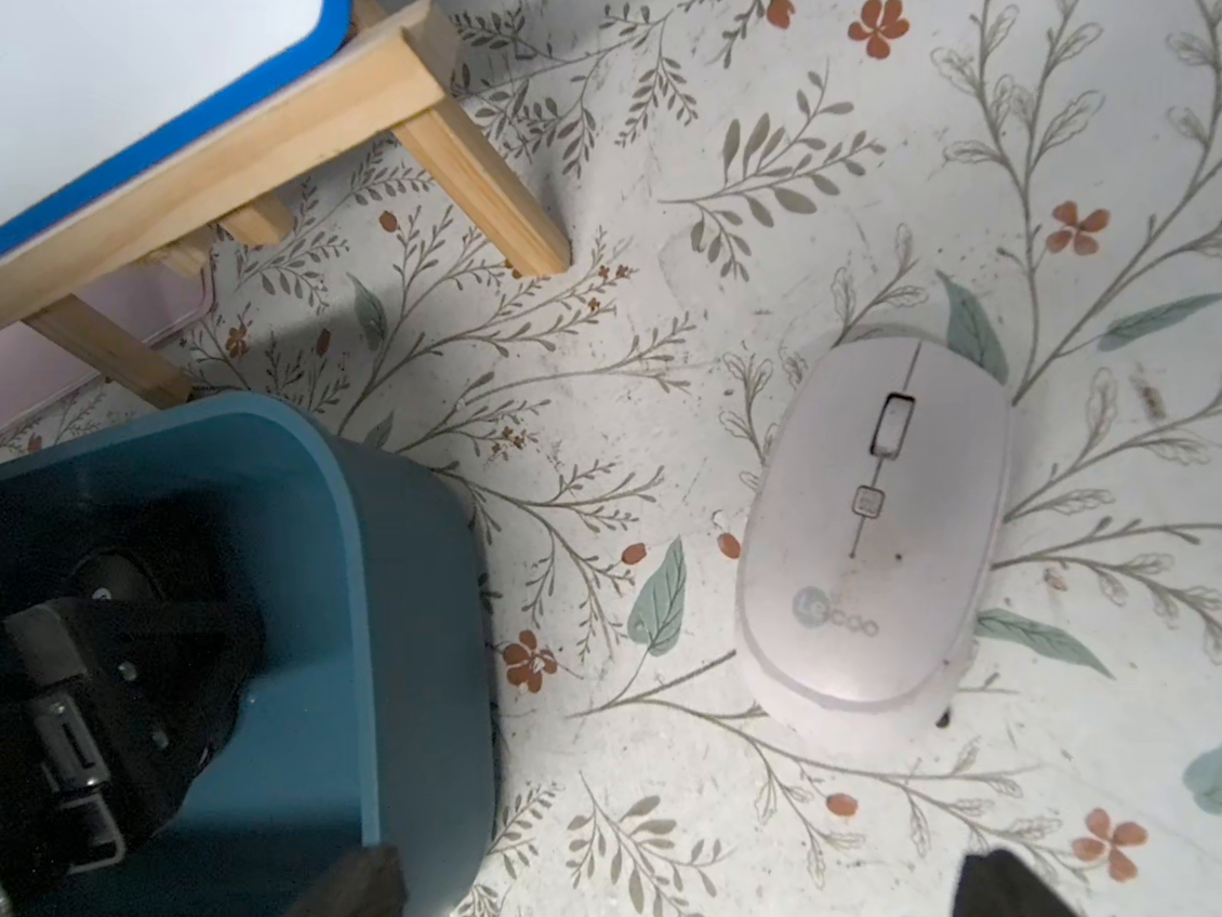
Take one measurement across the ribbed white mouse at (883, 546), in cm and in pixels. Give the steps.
True size ≈ 5.8 cm
Edge pixels: (750, 517), (988, 569)
Apparent size = √((988 − 750)² + (569 − 517)²) = 244 px
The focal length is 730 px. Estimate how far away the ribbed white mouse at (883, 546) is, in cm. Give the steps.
Distance from the camera = focal length × true size / apparent size = 730 × 5.8 / 244 = 17.4 cm
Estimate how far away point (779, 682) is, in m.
0.178
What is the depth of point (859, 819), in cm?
19.5
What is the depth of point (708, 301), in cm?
22.4
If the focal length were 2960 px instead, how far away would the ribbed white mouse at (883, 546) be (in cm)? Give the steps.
Distance from the camera = focal length × true size / apparent size = 2960 × 5.8 / 244 = 70.4 cm
